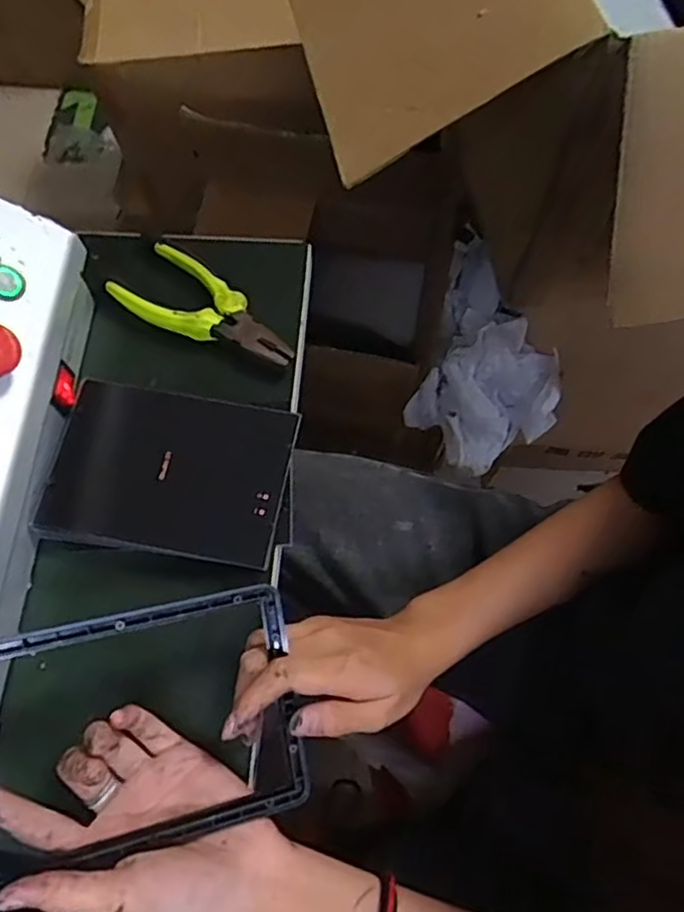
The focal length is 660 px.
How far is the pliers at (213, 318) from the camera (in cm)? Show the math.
Opposite edges: (105, 283), (293, 359)
Actual span across the line of sight: about 14.3 cm
Apparent span = sqrt((293 - 105)^2 + (359 - 283)^2) = 203 px
Depth = focal length * actual span / apparent span = 660 * 14.3 / 203 = 46.5 cm
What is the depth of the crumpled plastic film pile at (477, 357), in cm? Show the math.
Opposite edges: (477, 235), (477, 477)
Actual span across the line of sight: about 25.8 cm
Apparent span = 477 - 235 = 242 px
Depth = focal length * actual span / apparent span = 660 * 25.8 / 242 = 70.4 cm
